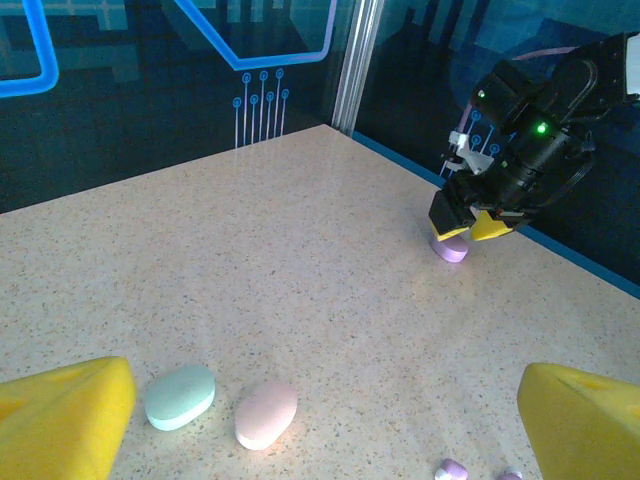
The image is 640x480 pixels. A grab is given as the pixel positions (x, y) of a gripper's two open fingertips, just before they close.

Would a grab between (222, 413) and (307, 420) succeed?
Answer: Yes

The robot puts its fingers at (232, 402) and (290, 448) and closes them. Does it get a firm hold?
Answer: Yes

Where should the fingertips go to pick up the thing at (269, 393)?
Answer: [[240, 396], [291, 444]]

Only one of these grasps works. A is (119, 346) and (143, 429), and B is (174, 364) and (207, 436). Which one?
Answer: B

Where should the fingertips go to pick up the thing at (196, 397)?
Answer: [[132, 435], [228, 378]]

